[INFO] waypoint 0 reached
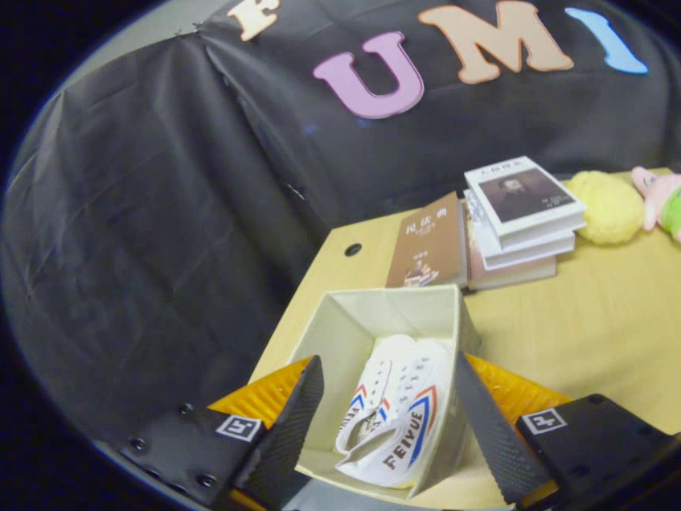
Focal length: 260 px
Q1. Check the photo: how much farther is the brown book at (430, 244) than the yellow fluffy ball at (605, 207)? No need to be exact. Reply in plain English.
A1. 0.24m.

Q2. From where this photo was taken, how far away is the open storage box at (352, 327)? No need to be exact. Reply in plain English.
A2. The camera is 0.41m from the open storage box at (352, 327).

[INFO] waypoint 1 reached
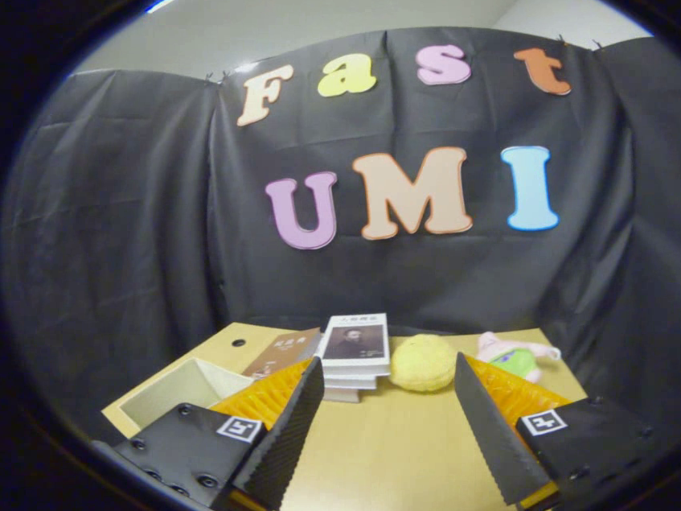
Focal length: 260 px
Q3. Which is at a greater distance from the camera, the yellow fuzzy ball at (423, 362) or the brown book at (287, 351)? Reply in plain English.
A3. It would be the brown book.

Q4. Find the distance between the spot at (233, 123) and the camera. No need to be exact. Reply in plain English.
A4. Close to 1.09m.

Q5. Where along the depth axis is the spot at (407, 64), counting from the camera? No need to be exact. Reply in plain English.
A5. The camera is 0.73m from the spot at (407, 64).

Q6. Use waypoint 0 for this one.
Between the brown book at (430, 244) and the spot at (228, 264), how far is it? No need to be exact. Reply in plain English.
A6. It's about 0.65m.

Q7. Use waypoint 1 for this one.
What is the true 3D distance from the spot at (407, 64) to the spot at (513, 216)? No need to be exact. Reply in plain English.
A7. Estimated: 0.78m.

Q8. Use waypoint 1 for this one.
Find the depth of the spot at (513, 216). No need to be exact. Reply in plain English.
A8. About 0.73m from the camera.

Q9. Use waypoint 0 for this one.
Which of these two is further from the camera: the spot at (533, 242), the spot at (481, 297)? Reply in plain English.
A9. It's the spot at (481, 297).

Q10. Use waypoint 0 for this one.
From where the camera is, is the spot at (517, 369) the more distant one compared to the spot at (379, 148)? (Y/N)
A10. N

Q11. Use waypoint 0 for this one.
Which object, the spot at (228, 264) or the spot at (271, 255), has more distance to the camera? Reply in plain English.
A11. That would be the spot at (271, 255).

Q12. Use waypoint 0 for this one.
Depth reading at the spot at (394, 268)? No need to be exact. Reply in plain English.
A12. Around 0.55m.

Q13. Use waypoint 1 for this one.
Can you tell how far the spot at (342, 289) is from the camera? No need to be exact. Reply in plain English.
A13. Maybe 1.03m.

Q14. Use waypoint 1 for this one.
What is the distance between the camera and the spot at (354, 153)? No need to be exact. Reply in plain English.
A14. 0.90m from the camera.

